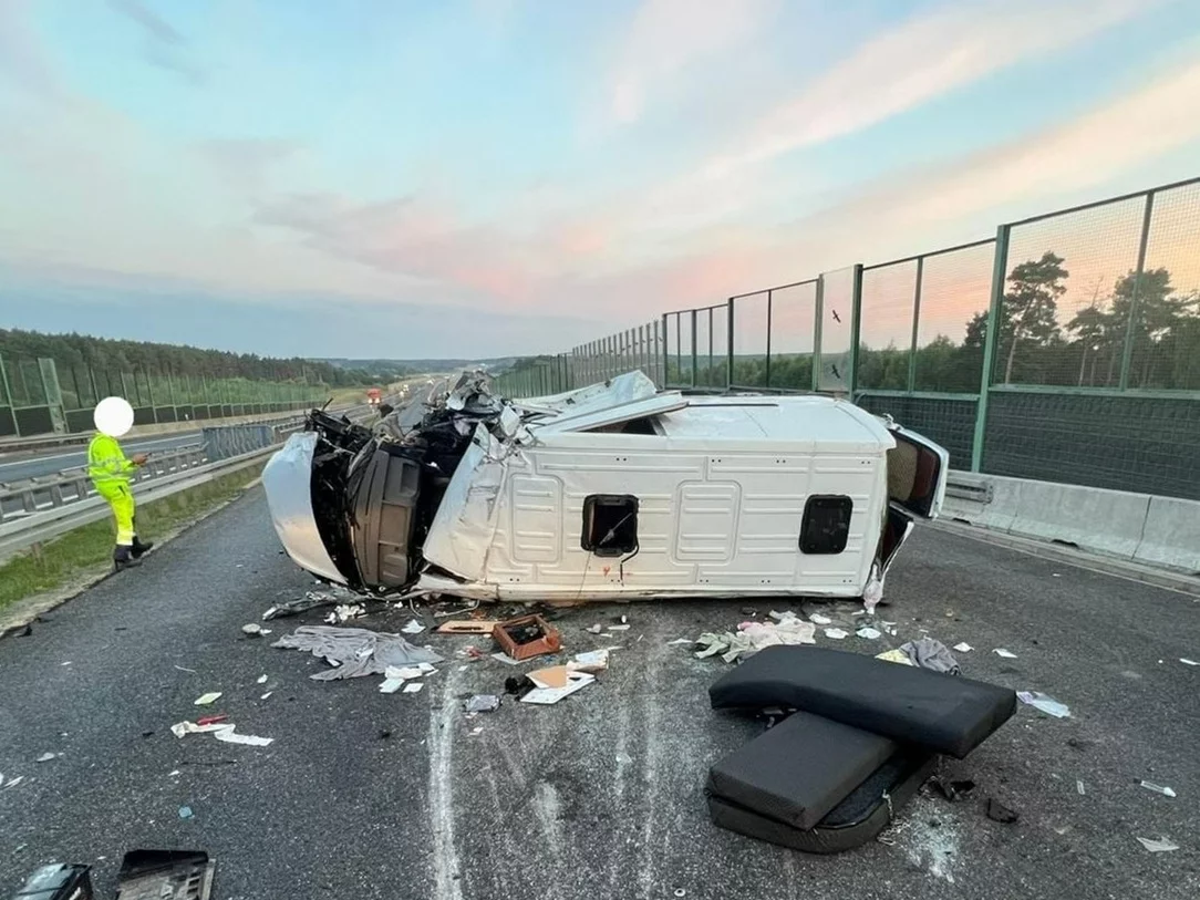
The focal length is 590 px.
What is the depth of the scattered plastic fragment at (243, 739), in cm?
295.5
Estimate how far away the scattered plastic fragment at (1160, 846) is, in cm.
216.4
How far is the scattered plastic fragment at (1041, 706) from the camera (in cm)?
310.2
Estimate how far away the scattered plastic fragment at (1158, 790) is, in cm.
245.9
